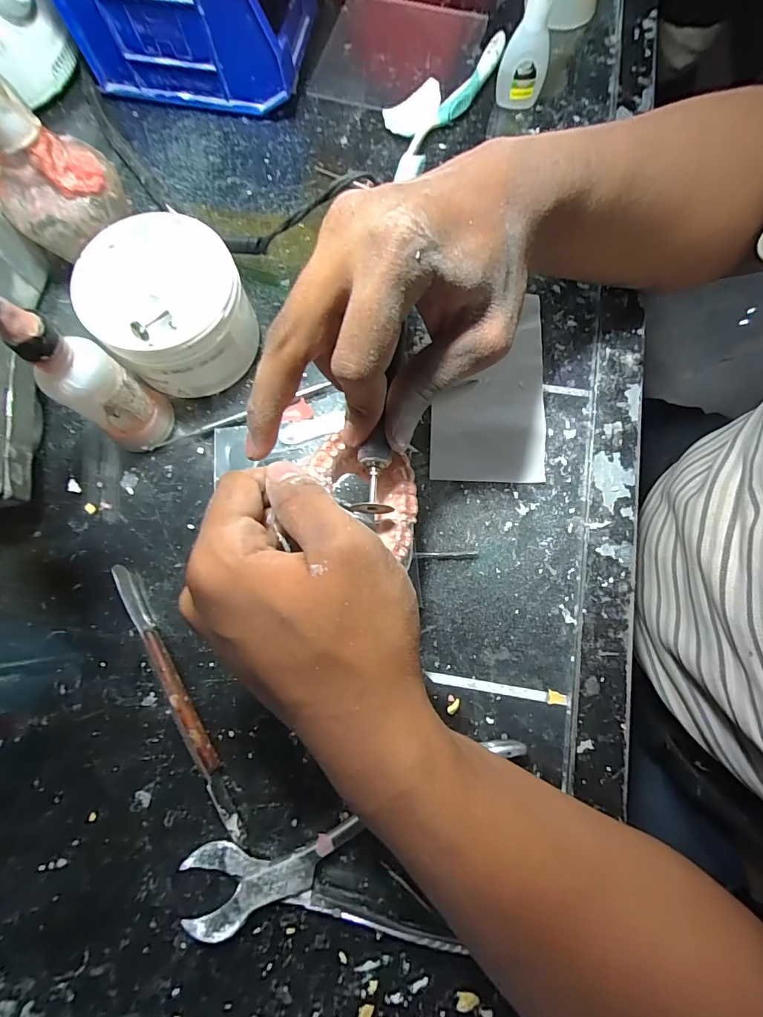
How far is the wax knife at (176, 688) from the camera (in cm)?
24.4
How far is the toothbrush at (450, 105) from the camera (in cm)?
33.8
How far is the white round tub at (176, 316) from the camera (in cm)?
27.0
